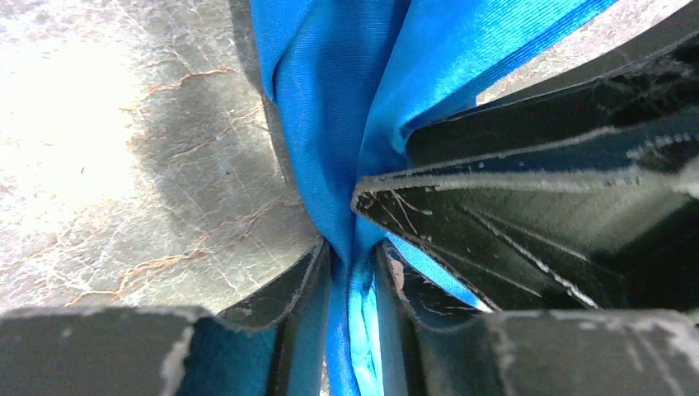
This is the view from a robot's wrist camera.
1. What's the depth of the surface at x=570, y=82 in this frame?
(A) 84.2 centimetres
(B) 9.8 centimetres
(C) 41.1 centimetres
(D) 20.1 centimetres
(B) 9.8 centimetres
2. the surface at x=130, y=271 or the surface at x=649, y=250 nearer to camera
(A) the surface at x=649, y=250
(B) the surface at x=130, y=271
(A) the surface at x=649, y=250
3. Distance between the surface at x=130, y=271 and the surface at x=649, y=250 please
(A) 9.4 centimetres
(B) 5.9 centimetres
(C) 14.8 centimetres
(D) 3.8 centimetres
(C) 14.8 centimetres
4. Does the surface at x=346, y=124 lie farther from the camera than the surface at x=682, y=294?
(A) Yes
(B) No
(A) Yes
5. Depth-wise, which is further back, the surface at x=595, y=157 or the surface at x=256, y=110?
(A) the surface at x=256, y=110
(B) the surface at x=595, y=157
(A) the surface at x=256, y=110
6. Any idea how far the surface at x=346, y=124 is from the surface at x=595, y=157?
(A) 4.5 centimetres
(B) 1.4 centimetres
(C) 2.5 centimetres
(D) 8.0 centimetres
(D) 8.0 centimetres
